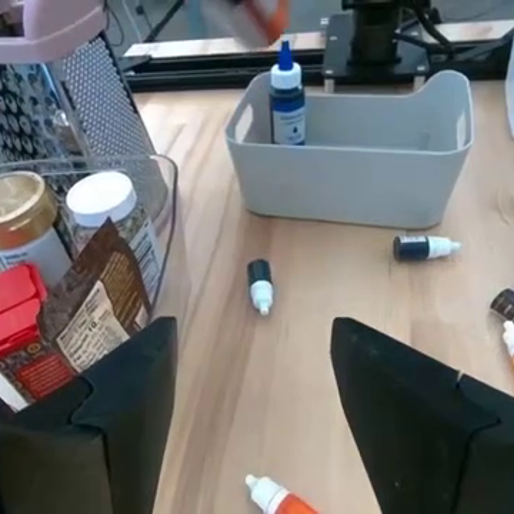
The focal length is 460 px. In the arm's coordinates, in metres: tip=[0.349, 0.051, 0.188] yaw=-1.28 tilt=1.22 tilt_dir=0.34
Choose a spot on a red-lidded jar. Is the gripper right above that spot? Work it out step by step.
Red-lidded jar: at (6, 299)
Where the gripper would land: below the picture
Offset right in the picture: about -0.154 m
Offset up in the picture: about 0.132 m
Picture right, in the arm's axes = (cos(yaw), sin(yaw)) = (cos(-1.28), sin(-1.28)) = (0.287, -0.958)
Picture up, in the arm's axes = (-sin(yaw), cos(yaw)) = (0.958, 0.287)
Move = offset right * picture right + offset up * picture up = -0.154 * (0.287, -0.958) + 0.132 * (0.958, 0.287) = (0.082, 0.185) m
Target = tip + move = (0.349, 0.051) + (0.082, 0.185) = (0.431, 0.236) m
Distance to move = sqrt(0.082^2 + 0.185^2) = 0.202 m
Lined up (within 0.02 m)? 0.202 >= 0.02, so no
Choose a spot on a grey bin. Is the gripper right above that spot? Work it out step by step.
Grey bin: at (371, 173)
Where the gripper would land: below the picture
Offset right in the picture: about 0.096 m
Offset up in the picture: about 0.240 m
Picture right, in the arm's axes = (cos(yaw), sin(yaw)) = (cos(-1.28), sin(-1.28)) = (0.287, -0.958)
Picture up, in the arm's axes = (-sin(yaw), cos(yaw)) = (0.958, 0.287)
Move = offset right * picture right + offset up * picture up = 0.096 * (0.287, -0.958) + 0.240 * (0.958, 0.287) = (0.257, -0.023) m
Target = tip + move = (0.349, 0.051) + (0.257, -0.023) = (0.606, 0.028) m
Distance to move = sqrt(0.257^2 + (-0.023)^2) = 0.258 m
Lined up (within 0.02 m)? 0.258 >= 0.02, so no
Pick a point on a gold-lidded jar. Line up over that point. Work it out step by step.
Gold-lidded jar: at (9, 207)
Where the gripper would land: below the picture
Offset right in the picture: about -0.156 m
Offset up in the picture: about 0.184 m
Picture right, in the arm's axes = (cos(yaw), sin(yaw)) = (cos(-1.28), sin(-1.28)) = (0.287, -0.958)
Picture up, in the arm's axes = (-sin(yaw), cos(yaw)) = (0.958, 0.287)
Move = offset right * picture right + offset up * picture up = -0.156 * (0.287, -0.958) + 0.184 * (0.958, 0.287) = (0.131, 0.202) m
Target = tip + move = (0.349, 0.051) + (0.131, 0.202) = (0.480, 0.253) m
Distance to move = sqrt(0.131^2 + 0.202^2) = 0.241 m
Lined up before moving (within 0.02 m)? 0.241 >= 0.02, so no
